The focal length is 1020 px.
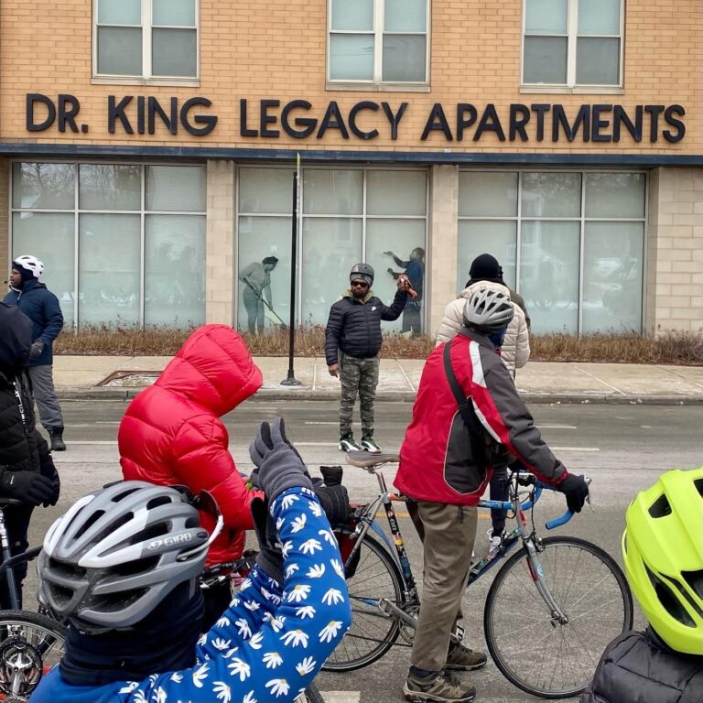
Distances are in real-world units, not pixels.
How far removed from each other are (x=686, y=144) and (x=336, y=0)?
7.75 meters

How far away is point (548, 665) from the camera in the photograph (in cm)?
499

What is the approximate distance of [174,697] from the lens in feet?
7.10

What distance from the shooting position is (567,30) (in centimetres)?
2119

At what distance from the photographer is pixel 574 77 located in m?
21.2

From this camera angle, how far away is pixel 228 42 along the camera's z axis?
2067 centimetres

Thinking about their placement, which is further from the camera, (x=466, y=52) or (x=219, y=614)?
(x=466, y=52)

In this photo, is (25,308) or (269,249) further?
(269,249)

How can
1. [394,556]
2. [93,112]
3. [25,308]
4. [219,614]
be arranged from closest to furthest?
[219,614], [394,556], [25,308], [93,112]

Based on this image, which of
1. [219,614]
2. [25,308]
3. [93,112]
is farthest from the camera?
[93,112]

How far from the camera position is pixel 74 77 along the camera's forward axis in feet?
67.6

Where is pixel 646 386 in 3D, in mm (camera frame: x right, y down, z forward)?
(4807, 574, 16625)

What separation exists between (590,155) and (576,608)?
17.1 metres

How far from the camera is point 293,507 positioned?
229 centimetres

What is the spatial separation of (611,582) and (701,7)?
18655 millimetres

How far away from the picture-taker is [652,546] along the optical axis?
204 centimetres

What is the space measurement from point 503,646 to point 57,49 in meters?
18.6

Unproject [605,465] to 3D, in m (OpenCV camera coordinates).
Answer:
(2.55, 1.15, 10.26)

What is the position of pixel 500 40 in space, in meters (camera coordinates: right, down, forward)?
(3.03, -6.33, 20.78)

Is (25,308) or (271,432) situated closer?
(271,432)

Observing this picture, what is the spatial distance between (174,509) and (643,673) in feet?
3.62

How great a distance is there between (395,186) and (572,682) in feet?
57.3

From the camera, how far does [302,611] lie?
2143 millimetres
